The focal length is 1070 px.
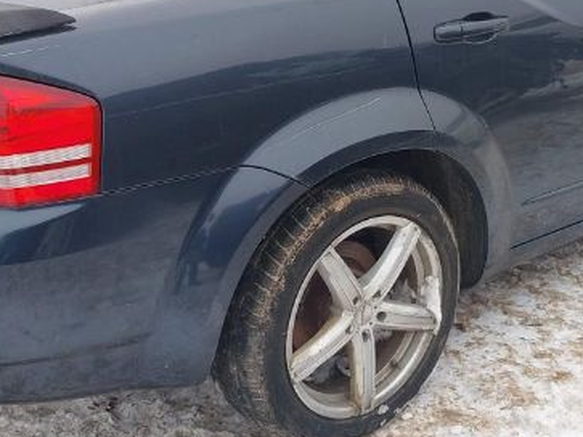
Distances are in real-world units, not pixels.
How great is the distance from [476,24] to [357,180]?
0.56m

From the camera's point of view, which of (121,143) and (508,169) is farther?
(508,169)

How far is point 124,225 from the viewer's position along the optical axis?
7.66ft

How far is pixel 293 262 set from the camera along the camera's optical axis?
2596 mm

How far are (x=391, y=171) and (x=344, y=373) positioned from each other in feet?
2.05

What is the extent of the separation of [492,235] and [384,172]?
19.7 inches

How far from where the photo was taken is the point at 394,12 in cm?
271

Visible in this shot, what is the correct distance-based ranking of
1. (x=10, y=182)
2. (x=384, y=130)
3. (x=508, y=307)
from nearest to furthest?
(x=10, y=182) → (x=384, y=130) → (x=508, y=307)

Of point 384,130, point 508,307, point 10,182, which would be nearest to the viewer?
point 10,182

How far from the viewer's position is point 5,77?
222 cm

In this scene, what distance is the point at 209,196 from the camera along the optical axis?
2429 millimetres

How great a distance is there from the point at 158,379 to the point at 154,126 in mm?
618

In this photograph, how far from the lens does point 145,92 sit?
2321 millimetres

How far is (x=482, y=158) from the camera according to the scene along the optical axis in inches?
116

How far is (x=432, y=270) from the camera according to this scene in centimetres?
297

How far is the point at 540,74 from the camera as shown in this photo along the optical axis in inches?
119

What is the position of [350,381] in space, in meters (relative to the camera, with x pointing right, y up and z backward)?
(0.16, -0.44, -2.90)

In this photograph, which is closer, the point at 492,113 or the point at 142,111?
the point at 142,111

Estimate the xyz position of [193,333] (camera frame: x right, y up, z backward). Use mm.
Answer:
(-227, -266, -2517)

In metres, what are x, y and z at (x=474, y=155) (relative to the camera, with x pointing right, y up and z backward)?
(0.50, 0.17, -2.92)

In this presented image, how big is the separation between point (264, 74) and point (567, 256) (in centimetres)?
189

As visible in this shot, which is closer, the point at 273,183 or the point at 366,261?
the point at 273,183

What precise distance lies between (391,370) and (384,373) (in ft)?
0.08
